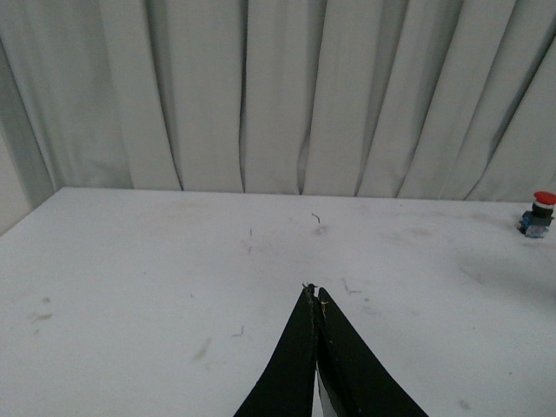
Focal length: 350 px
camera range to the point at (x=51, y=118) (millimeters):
600
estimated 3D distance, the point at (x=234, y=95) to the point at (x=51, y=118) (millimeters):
326
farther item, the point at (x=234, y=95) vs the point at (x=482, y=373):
point at (x=234, y=95)
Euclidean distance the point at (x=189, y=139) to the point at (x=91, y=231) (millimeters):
227
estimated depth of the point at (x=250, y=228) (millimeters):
595
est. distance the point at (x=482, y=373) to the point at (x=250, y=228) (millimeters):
379
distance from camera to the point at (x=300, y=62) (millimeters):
544
